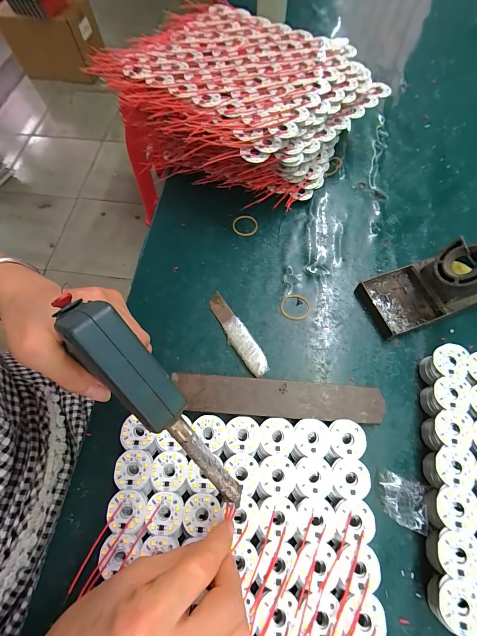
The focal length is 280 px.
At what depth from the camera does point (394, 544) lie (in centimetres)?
22.3

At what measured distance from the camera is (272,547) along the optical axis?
208mm

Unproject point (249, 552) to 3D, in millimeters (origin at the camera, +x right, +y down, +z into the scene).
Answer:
(9, 184, 208)

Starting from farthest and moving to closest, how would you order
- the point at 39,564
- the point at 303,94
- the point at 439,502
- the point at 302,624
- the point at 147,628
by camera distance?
1. the point at 303,94
2. the point at 39,564
3. the point at 439,502
4. the point at 302,624
5. the point at 147,628

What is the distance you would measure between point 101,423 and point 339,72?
482 millimetres

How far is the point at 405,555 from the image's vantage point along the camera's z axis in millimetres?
220

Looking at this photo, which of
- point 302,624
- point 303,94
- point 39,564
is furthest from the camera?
point 303,94

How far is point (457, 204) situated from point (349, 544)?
413 mm

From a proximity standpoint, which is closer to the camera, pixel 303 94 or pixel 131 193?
pixel 303 94

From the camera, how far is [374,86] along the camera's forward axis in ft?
1.21

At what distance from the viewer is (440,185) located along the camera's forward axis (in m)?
0.38

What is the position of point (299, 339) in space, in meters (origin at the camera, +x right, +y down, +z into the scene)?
(0.066, 0.025, 0.297)

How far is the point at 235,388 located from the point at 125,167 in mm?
1370

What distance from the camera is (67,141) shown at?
137.7cm

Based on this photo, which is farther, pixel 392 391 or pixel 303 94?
pixel 303 94

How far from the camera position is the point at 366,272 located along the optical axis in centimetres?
32.9

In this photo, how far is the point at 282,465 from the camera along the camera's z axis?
23.1cm

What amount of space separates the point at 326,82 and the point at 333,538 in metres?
0.46

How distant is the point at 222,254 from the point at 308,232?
113mm

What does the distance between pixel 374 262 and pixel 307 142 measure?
158mm

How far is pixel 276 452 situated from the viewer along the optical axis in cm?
23.5

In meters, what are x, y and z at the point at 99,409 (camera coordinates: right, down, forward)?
(-0.146, 0.099, 0.291)

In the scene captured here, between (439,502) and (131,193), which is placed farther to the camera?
(131,193)
